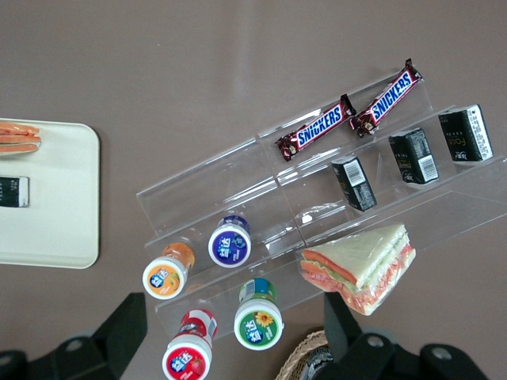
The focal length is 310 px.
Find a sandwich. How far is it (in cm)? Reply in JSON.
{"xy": [360, 265], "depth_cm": 32.7}
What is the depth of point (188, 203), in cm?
56.0
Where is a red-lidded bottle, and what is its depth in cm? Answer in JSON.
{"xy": [188, 353], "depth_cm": 34.6}
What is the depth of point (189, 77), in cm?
53.5
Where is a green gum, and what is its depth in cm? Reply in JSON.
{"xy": [257, 326], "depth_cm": 34.4}
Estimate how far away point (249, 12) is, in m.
0.522
